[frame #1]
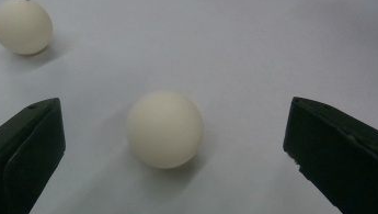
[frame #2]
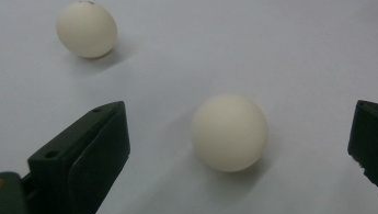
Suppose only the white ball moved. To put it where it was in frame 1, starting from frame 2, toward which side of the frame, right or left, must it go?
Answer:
Left.
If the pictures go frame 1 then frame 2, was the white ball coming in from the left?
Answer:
Yes.
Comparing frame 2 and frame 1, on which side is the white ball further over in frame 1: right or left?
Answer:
Left.
